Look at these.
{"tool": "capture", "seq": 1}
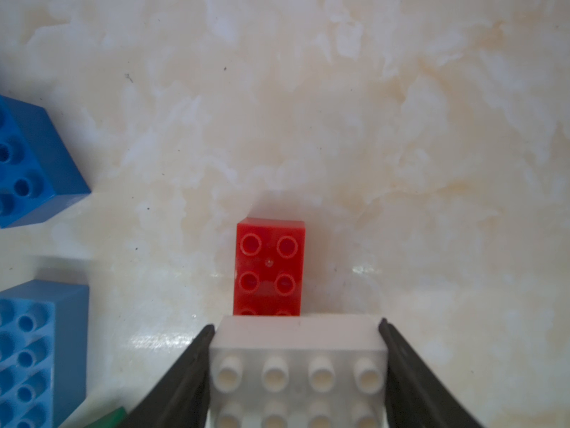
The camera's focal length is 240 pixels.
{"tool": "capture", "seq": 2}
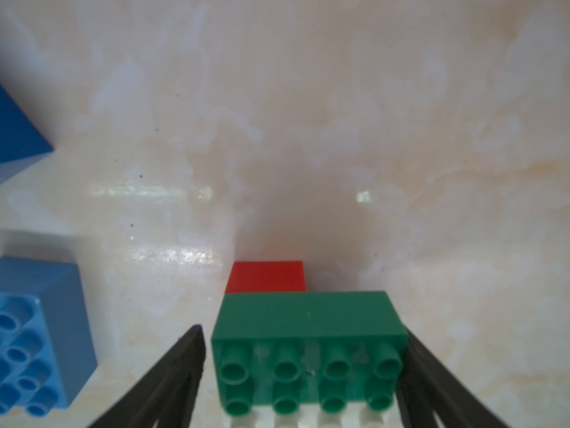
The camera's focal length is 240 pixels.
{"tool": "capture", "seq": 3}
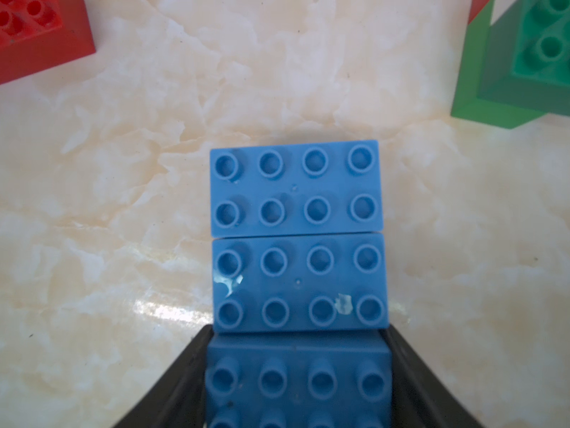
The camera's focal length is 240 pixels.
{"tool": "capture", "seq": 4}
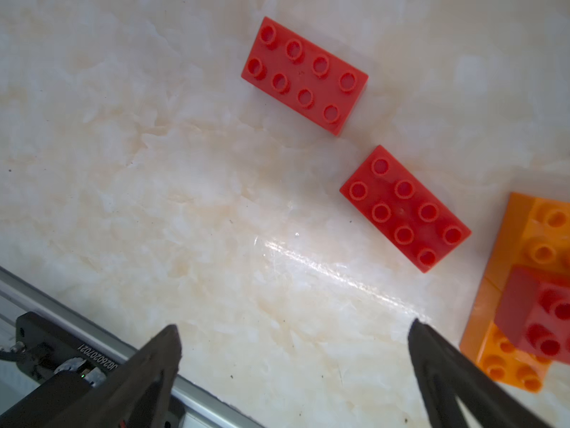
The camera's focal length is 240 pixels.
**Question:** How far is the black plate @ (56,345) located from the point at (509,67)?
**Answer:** 0.397 metres

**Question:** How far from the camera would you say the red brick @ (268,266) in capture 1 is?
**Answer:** 0.107 metres

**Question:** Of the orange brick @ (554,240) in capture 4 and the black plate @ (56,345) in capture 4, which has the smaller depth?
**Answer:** the orange brick

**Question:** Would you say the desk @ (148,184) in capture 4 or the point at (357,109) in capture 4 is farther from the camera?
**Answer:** the desk @ (148,184) in capture 4

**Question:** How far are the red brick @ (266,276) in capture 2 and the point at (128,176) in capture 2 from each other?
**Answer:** 0.067 metres

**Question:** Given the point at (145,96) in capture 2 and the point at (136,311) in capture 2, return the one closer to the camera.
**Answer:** the point at (145,96) in capture 2

